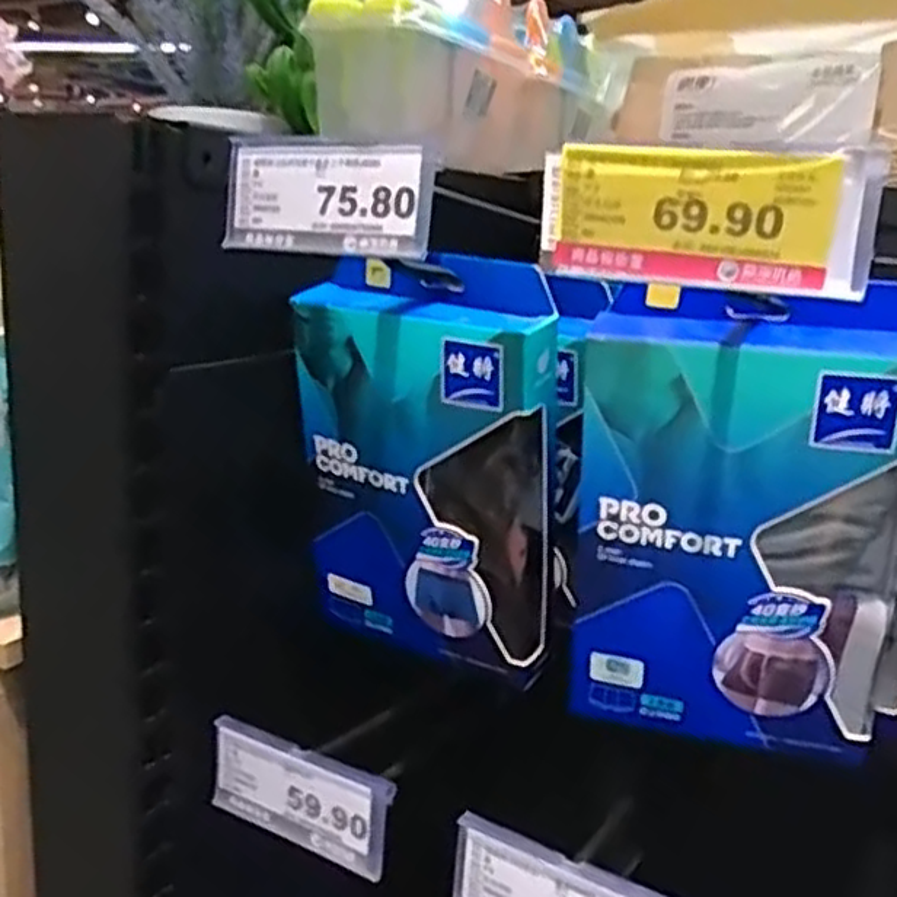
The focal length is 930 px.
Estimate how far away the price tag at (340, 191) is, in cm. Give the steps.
Edge pixels: (227, 191), (432, 203)
Actual size: about 8.2 cm
Size in the image = sqrt((432 - 227)^2 + (203 - 191)^2) = 205 px
Depth = focal length * actual size / size in the image = 930 * 8.2 / 205 = 37.2 cm
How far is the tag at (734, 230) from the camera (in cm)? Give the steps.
Edge pixels: (543, 210), (876, 226)
Actual size: about 10.8 cm
Size in the image = sqrt((876 - 543)^2 + (226 - 210)^2) = 333 px
Depth = focal length * actual size / size in the image = 930 * 10.8 / 333 = 30.2 cm
